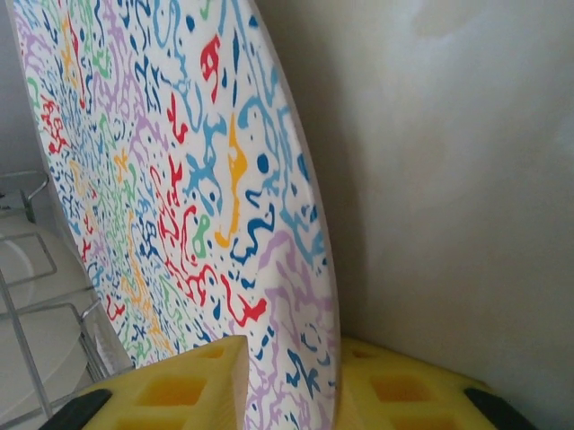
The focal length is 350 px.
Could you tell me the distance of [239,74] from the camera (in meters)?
0.069

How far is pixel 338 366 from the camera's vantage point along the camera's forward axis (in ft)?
0.232

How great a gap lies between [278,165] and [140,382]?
49 mm

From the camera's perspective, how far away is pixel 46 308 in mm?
275

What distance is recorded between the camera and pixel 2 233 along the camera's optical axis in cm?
31.3

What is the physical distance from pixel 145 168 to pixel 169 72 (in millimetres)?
44

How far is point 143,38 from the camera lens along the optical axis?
99 mm

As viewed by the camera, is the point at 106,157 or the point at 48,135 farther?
the point at 48,135

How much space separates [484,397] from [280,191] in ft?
0.169

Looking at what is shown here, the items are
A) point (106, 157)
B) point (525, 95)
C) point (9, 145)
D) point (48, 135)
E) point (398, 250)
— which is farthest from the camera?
point (9, 145)

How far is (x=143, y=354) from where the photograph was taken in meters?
0.204

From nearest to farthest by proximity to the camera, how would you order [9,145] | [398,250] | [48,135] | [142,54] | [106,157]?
[398,250]
[142,54]
[106,157]
[48,135]
[9,145]

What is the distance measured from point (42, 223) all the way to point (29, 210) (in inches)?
0.76

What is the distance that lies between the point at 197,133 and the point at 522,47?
7.3 centimetres

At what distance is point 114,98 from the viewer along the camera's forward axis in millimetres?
130

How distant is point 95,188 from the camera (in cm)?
18.2

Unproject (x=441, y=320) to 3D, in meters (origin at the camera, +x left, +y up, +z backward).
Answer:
(-0.028, -0.019, -0.063)

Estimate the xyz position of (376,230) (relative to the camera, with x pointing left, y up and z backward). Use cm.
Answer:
(-1.7, -0.3, -6.7)

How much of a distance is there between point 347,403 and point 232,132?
6.1cm

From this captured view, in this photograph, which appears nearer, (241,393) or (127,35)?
(241,393)

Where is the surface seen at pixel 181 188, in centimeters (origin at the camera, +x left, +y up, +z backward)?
(3.3, 0.8, -11.1)

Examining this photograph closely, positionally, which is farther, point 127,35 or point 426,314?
point 127,35

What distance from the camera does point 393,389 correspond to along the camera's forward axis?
69 millimetres
